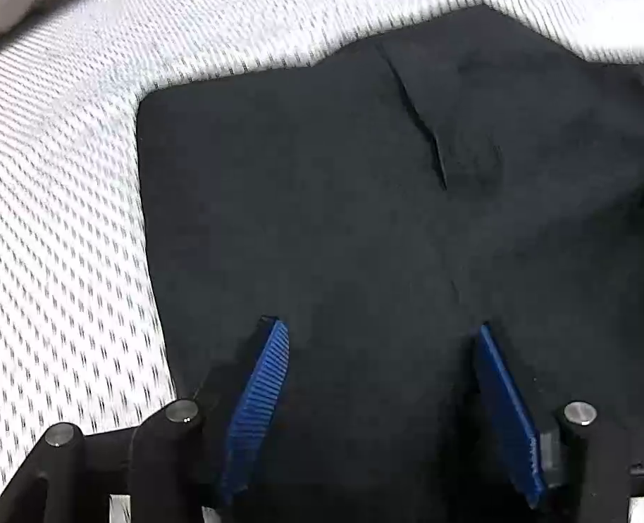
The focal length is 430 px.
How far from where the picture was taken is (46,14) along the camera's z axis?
44.0 centimetres

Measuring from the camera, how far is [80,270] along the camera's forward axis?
20.4cm

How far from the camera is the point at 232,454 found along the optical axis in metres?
0.07

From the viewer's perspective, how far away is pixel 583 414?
0.07 metres

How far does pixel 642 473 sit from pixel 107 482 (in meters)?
0.10

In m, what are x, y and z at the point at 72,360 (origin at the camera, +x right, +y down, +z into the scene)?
(-0.118, 0.048, 0.176)

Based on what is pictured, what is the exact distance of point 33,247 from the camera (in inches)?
8.45

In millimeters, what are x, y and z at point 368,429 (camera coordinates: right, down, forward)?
(13, 51, 124)

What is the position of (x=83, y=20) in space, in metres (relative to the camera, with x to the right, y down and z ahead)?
(-0.311, -0.286, 0.421)

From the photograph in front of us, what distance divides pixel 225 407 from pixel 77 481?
0.110 ft

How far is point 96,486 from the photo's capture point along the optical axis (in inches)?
2.63

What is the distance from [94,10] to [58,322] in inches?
18.04

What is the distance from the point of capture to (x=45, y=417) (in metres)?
0.16

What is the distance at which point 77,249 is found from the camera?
0.694ft

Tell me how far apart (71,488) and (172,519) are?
0.02 m

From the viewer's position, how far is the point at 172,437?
0.234 feet
